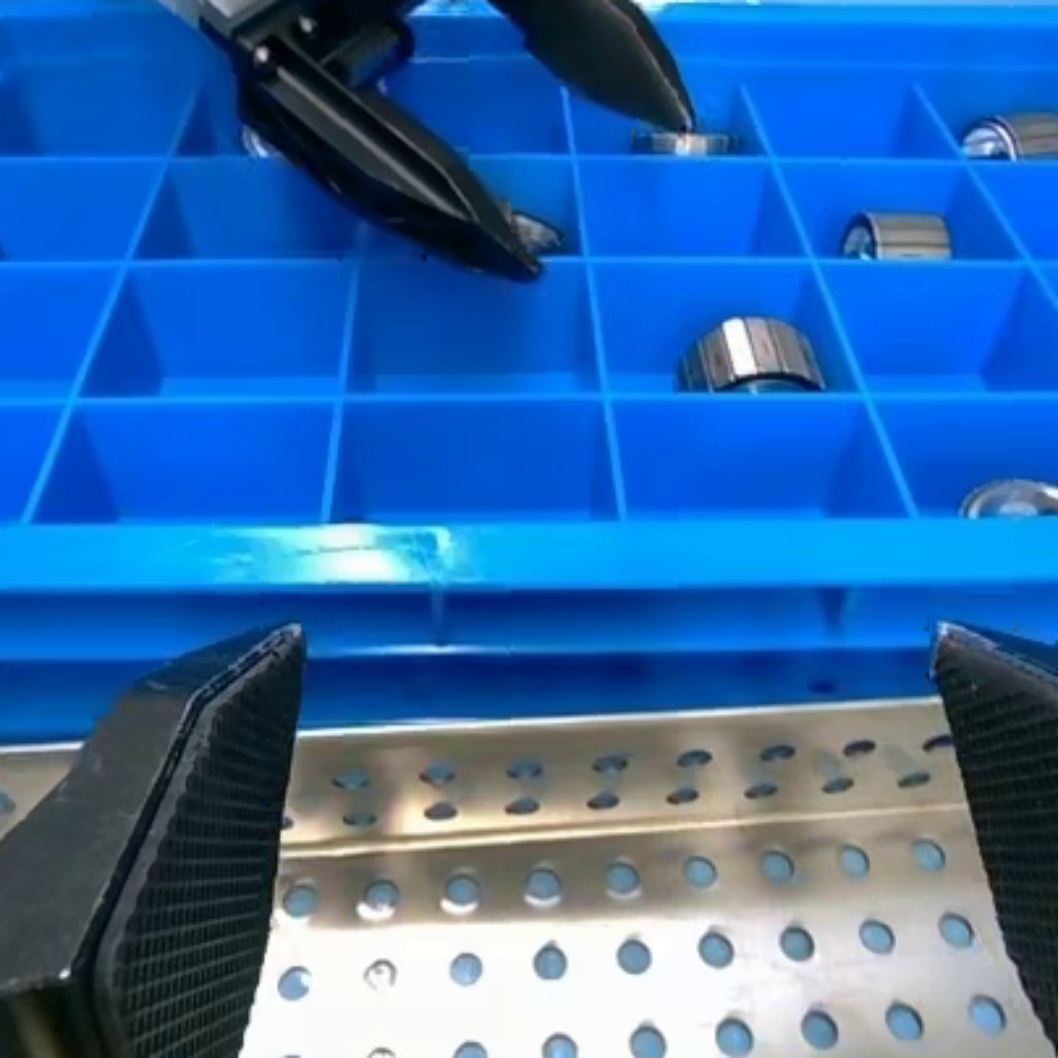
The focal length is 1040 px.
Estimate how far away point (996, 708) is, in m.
0.091
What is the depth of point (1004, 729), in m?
0.089
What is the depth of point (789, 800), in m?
0.192
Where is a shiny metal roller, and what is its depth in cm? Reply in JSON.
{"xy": [752, 352], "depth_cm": 23.0}
